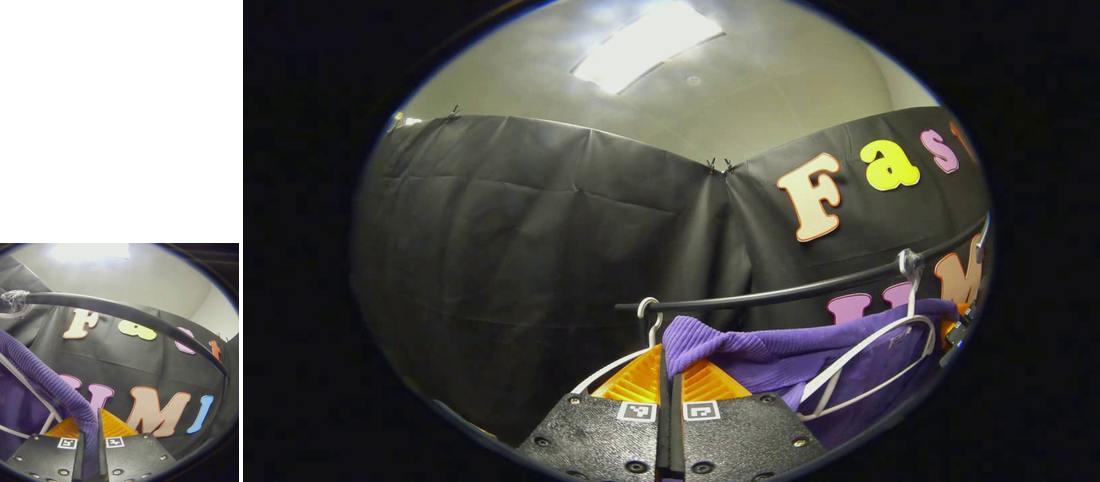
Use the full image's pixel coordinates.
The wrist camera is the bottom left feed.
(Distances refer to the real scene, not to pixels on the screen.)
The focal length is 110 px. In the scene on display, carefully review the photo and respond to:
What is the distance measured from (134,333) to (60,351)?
17.68 inches

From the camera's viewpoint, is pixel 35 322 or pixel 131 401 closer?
pixel 131 401

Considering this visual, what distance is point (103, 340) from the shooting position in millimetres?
573

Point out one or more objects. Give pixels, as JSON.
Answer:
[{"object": "rail", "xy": [116, 311]}, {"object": "hanger", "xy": [0, 357]}]

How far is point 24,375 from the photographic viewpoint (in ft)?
0.268

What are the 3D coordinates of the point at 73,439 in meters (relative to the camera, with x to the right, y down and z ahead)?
(-0.031, 0.072, 0.059)

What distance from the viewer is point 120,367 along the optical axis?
50.5 cm

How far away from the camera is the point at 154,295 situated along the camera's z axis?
1.147 metres

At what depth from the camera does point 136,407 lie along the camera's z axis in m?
0.423

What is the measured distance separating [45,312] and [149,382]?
3.073ft

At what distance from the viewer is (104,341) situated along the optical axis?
573 mm

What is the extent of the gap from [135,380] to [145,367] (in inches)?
3.64

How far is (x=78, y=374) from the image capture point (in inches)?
19.14

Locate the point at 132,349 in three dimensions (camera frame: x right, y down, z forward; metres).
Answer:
(0.073, -0.077, 0.555)

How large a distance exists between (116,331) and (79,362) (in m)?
0.299

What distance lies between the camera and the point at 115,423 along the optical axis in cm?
9.8

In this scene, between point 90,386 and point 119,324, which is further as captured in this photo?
point 119,324
